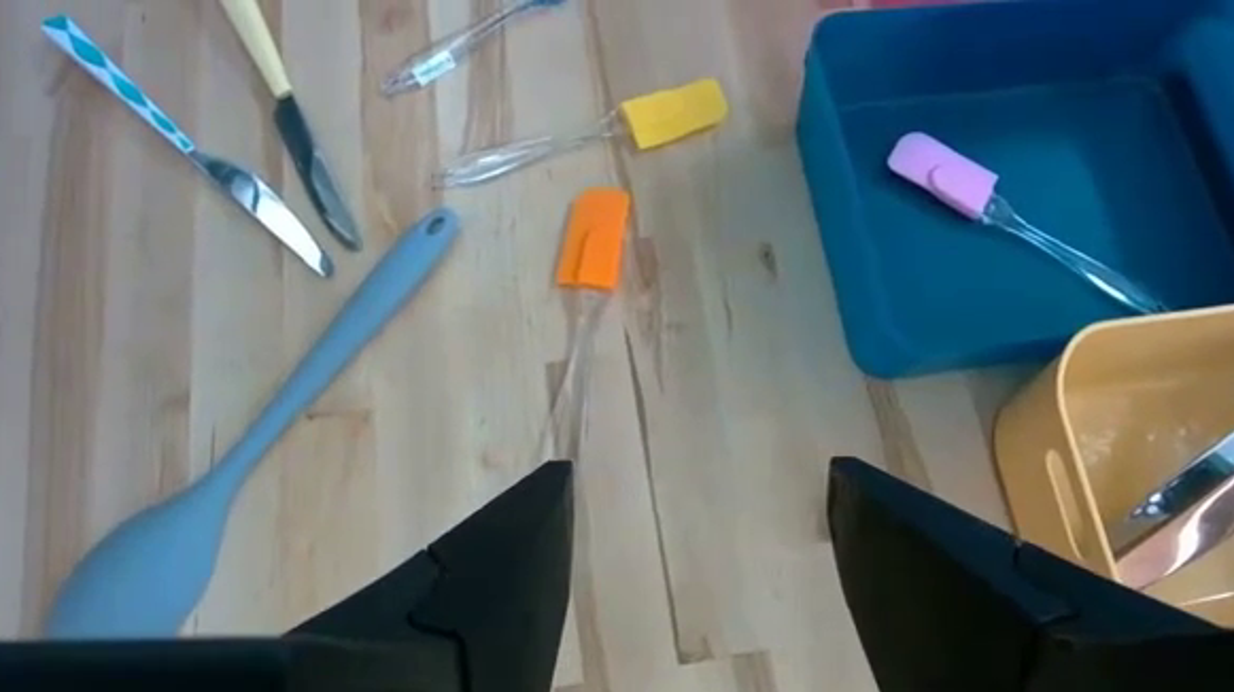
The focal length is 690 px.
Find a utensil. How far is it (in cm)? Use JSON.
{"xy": [929, 162], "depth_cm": 38.9}
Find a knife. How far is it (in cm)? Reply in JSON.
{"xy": [253, 194], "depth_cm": 37.2}
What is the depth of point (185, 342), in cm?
35.0
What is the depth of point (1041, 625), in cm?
6.0
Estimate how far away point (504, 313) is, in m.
0.36
